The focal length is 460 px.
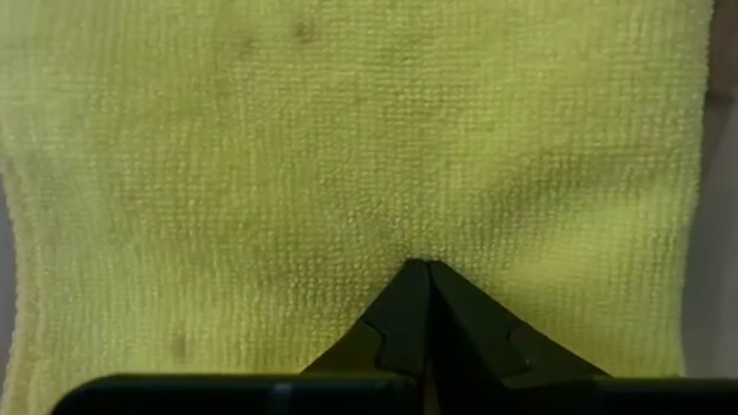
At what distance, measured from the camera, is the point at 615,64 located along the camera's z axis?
8.8cm

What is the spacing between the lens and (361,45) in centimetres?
9.4

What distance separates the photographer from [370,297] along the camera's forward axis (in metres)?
0.10

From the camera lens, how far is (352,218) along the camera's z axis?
9.9cm

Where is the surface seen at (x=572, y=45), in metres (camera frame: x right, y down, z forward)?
(0.041, -0.032, 0.089)

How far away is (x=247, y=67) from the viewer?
0.319ft

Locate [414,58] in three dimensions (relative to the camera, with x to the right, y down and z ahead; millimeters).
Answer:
(9, -31, 94)

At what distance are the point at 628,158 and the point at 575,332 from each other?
3.8 cm

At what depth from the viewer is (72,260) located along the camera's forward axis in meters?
0.11

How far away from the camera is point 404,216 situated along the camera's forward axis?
98 millimetres

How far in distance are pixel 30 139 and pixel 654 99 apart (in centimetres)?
13.1

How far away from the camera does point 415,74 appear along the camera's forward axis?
9.4 centimetres

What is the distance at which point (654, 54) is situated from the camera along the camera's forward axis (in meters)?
0.09

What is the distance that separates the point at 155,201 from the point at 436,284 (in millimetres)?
63

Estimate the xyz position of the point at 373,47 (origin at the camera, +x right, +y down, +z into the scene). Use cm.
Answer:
(0.1, -3.3, 9.4)

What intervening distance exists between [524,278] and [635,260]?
23 mm

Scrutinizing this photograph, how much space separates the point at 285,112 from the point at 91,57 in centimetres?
4.3
